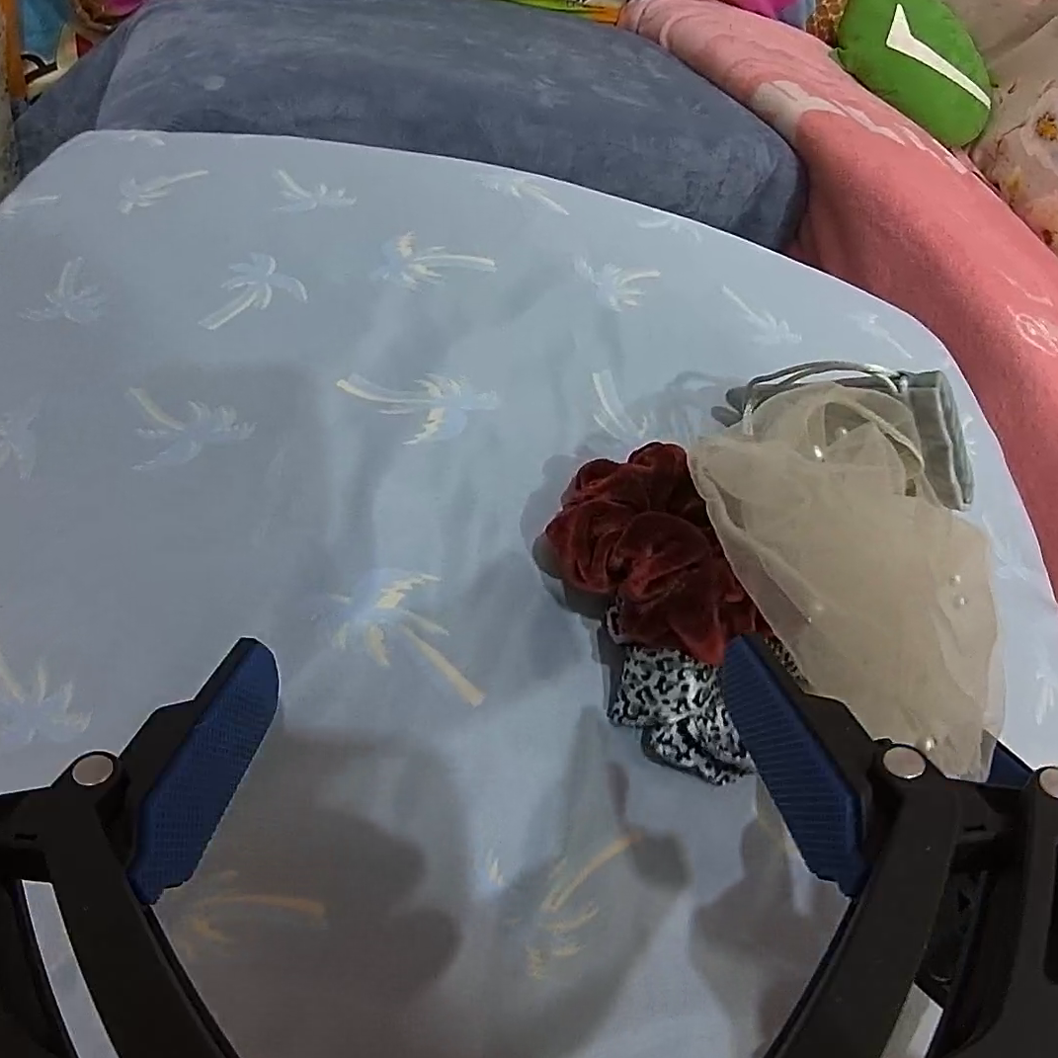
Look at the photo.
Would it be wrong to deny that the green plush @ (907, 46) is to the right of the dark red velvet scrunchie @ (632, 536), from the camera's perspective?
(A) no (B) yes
B
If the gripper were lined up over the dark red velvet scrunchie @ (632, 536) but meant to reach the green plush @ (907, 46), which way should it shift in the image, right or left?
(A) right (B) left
A
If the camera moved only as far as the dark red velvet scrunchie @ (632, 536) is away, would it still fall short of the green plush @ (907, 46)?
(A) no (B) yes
B
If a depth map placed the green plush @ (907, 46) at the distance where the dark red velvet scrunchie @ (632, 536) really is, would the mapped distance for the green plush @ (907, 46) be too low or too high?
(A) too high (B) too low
B
